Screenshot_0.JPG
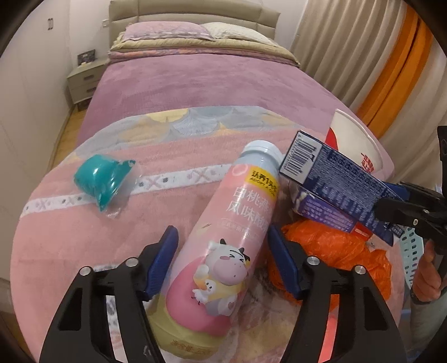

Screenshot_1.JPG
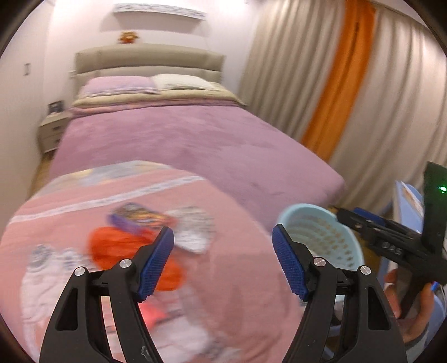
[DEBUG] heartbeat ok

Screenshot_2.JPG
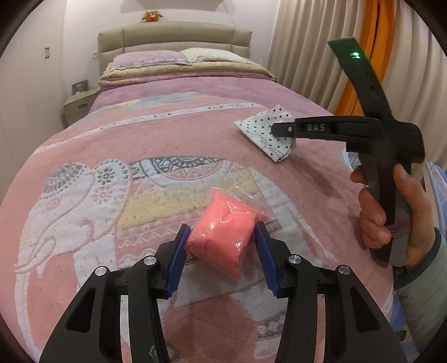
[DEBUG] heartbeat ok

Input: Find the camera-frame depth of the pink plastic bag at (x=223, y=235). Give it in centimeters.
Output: 10.5
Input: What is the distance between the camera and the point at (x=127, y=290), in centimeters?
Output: 5.9
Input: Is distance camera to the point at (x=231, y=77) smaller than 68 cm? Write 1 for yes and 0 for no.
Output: 0
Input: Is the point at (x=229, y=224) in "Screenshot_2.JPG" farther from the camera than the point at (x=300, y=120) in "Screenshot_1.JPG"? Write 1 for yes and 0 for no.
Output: 0
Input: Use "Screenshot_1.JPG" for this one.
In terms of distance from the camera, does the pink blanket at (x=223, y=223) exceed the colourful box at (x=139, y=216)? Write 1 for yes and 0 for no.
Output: 1
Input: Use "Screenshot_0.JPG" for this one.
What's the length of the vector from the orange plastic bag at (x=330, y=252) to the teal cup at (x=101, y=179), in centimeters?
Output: 18.1
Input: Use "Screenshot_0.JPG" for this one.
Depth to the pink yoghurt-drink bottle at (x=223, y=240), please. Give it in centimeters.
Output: 8.9
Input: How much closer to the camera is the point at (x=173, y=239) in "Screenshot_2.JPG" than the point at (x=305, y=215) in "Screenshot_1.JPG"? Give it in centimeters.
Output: 29.9
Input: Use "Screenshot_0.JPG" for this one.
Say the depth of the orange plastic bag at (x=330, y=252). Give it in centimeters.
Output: 9.3
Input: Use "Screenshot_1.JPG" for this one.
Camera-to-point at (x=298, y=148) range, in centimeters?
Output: 121.1
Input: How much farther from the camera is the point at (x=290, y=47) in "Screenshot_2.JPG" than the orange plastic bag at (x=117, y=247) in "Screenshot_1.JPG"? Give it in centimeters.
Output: 146.6
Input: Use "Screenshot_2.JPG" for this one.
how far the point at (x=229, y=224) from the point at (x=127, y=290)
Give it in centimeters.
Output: 7.5
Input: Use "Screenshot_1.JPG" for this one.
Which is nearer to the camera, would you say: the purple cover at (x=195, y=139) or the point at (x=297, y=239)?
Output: point at (x=297, y=239)
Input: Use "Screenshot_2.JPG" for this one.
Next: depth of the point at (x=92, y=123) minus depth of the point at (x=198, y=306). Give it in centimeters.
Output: 12.7
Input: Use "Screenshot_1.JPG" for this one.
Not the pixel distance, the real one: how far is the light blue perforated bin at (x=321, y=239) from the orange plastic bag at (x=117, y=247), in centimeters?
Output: 50.4
